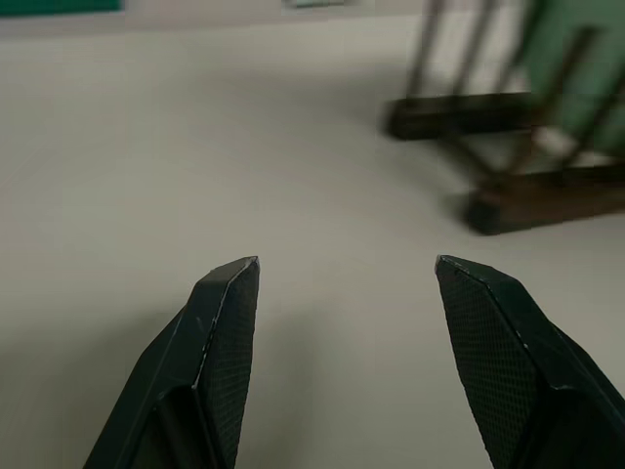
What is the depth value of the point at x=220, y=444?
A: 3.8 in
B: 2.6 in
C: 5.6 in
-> B
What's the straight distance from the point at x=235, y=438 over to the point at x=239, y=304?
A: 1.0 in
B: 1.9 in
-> A
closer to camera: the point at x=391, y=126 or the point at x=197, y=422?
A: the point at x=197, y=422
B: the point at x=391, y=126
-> A
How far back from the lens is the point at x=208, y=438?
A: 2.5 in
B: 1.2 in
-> A
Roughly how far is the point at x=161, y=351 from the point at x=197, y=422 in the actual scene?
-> 0.5 in
